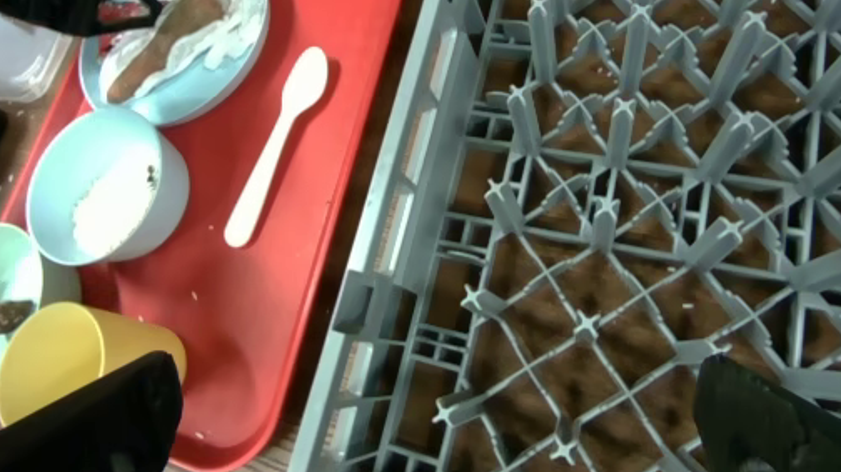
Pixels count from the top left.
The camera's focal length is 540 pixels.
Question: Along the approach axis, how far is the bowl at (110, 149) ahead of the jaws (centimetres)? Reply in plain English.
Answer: Projected onto the approach axis, the distance from the fingertips to the bowl at (110, 149) comes to 32.3 cm.

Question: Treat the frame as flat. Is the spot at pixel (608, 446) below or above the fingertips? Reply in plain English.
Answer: In the frame, the spot at pixel (608, 446) is below the fingertips.

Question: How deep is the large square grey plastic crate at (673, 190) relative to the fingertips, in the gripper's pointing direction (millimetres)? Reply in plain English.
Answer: Measured along the approach axis, the fingertips are short of the large square grey plastic crate at (673, 190) by 215 mm.

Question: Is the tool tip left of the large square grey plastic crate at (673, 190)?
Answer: yes

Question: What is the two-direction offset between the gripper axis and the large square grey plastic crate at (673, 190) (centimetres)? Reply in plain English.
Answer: The alignment correction needed for the large square grey plastic crate at (673, 190) in the gripper's frame is 13.7 cm to the right and 6.5 cm down.

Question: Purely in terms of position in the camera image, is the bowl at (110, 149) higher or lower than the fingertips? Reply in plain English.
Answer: The bowl at (110, 149) is higher in the camera image.

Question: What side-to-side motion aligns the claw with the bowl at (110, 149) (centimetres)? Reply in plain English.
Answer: Lining my fingers up with the bowl at (110, 149) takes a sideways move of 25.9 cm to the left.

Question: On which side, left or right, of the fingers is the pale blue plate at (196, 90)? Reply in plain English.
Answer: From the hand's current position, the pale blue plate at (196, 90) is to the left.

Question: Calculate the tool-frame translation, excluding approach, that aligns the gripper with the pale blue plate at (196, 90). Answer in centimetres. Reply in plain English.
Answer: In the gripper frame, pointing the fingers straight at the pale blue plate at (196, 90) calls for a shift of 20.0 cm to the left and 4.4 cm down.

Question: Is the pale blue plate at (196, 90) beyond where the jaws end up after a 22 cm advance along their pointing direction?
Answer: yes

